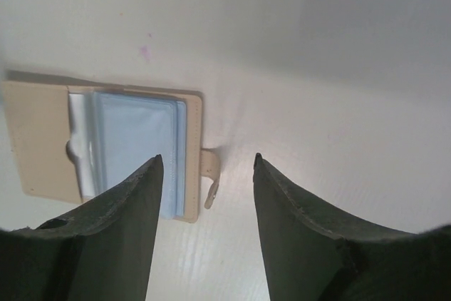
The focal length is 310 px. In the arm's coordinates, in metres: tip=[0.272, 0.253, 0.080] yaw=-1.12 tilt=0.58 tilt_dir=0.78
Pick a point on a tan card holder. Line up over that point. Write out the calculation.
Tan card holder: at (37, 108)
Going straight down, the gripper lands at: (229, 119)
Gap right in the image ≈ -0.153 m
Gap up in the image ≈ -0.001 m
Image right, in the arm's axes = (cos(yaw), sin(yaw)) = (cos(-1.12), sin(-1.12)) = (0.436, -0.900)
Image up, in the arm's axes = (-sin(yaw), cos(yaw)) = (0.900, 0.436)
Move = gap right × image right + gap up × image up = -0.153 × (0.436, -0.900) + (-0.001) × (0.900, 0.436) = (-0.068, 0.137) m
New position = tip + move = (0.272, 0.253) + (-0.068, 0.137) = (0.204, 0.390) m
Distance to move = √((-0.068)² + 0.137²) = 0.153 m
Lined up to begin with (within 0.02 m)? 0.153 ≥ 0.02, so no
